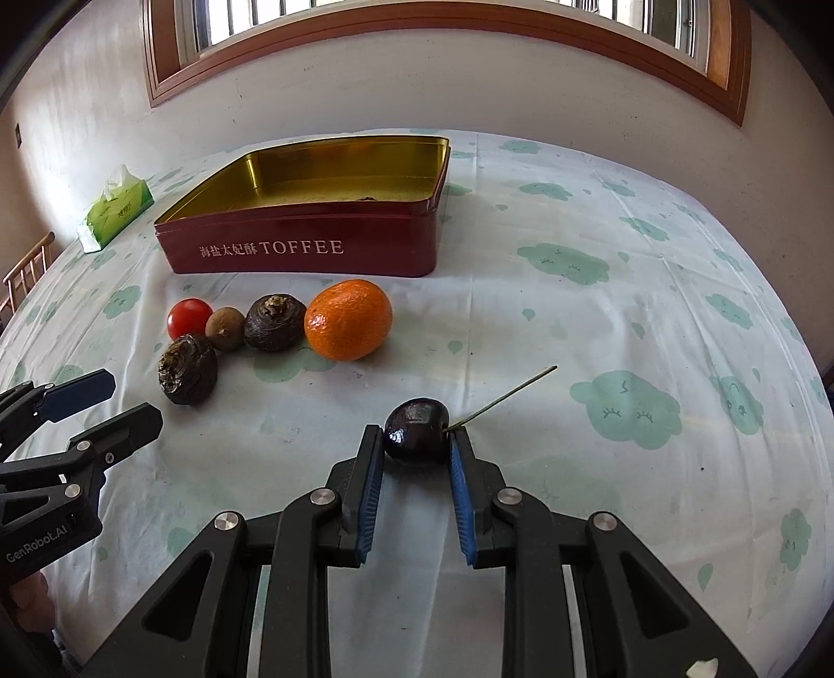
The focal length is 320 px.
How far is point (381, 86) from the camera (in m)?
0.488
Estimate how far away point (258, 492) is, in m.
0.115
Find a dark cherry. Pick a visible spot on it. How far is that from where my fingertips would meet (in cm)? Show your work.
Where the fingertips would meet: at (418, 442), depth ≈ 12.9 cm
Dark cherry: at (417, 428), depth ≈ 11.1 cm
Forward = object depth - fingertip depth = 11.1 - 12.9 = -1.8 cm
Right of the fingertips ≈ 0.0 cm
Down from the fingertips ≈ -1.0 cm
Distance = √(forward² + right² + down²) = √((-1.8)² + 0.0² + (-1.0)²) = 2.1 cm
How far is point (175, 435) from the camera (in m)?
0.128
